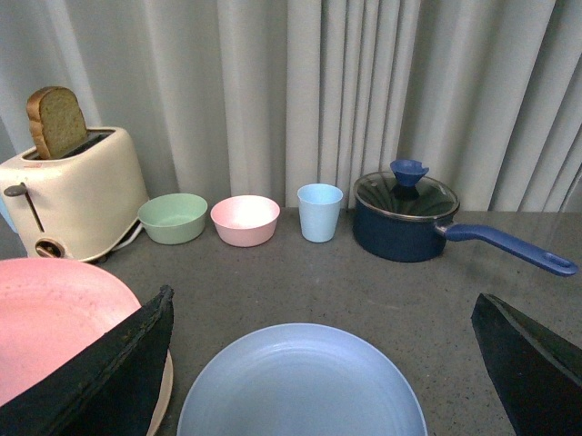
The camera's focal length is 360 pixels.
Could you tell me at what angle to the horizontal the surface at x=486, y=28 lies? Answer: around 89 degrees
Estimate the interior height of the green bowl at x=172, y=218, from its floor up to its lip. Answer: around 34 millimetres
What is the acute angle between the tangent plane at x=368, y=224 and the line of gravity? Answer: around 2 degrees
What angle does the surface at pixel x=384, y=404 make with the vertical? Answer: around 71 degrees
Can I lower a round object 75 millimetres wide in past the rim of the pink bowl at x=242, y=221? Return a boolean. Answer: true
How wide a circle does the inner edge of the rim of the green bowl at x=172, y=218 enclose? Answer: around 108 millimetres
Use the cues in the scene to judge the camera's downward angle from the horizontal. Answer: around 30 degrees
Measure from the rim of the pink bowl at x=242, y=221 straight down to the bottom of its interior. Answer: around 38 millimetres
